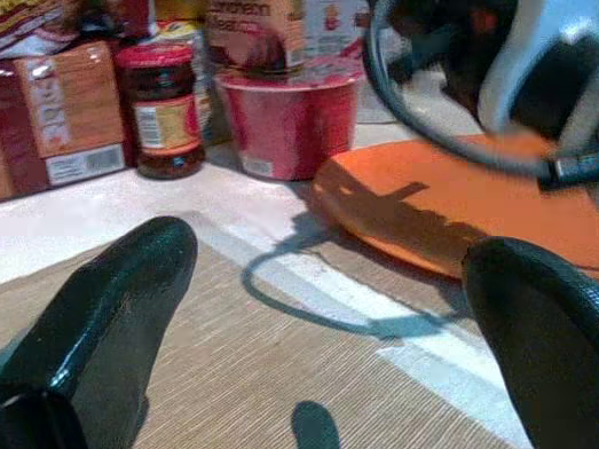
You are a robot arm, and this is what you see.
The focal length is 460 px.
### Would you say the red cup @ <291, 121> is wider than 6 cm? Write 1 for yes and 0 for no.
1

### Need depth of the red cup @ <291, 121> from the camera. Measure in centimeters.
36.3

